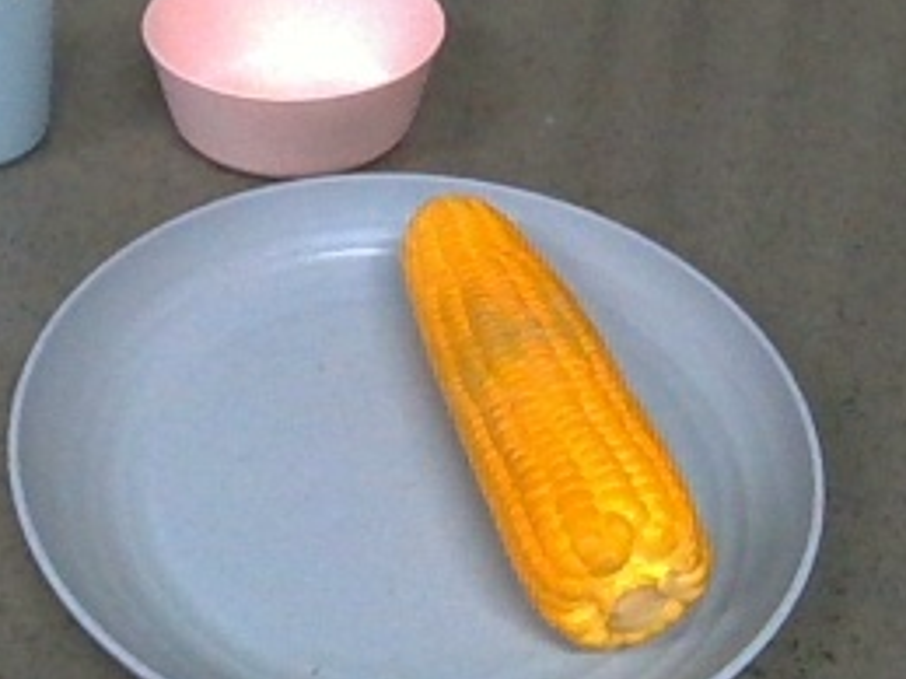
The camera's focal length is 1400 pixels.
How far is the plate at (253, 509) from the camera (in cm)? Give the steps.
Actual size ≈ 22.0 cm
Edges: (12, 476), (820, 476)
Size in pixels = 820 - 12 = 808 px
Depth = focal length · actual size / size in pixels = 1400 · 22.0 / 808 = 38.1 cm
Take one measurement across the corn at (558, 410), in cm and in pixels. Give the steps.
Actual size ≈ 4.7 cm
Edges: (469, 455), (625, 377)
Size in pixels = √((625 - 469)² + (455 - 377)²) = 174 px
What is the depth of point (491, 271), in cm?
41.8
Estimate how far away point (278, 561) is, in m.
0.382
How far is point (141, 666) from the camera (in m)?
0.331
